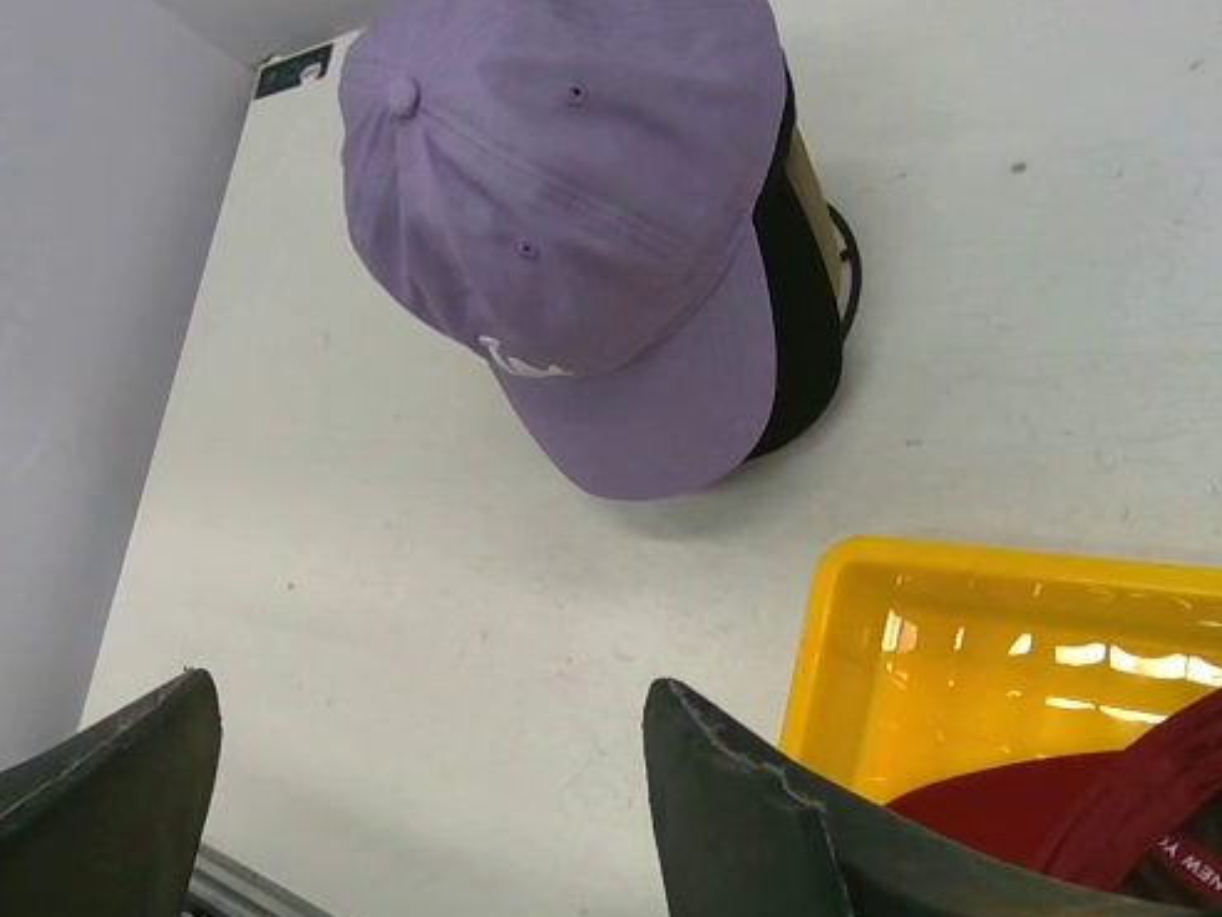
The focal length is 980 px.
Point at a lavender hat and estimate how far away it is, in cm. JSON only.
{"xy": [560, 140], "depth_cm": 35.3}
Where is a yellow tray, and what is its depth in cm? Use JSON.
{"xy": [952, 659], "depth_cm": 43.8}
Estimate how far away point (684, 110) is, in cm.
35.8
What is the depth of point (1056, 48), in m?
0.465
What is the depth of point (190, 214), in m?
0.962
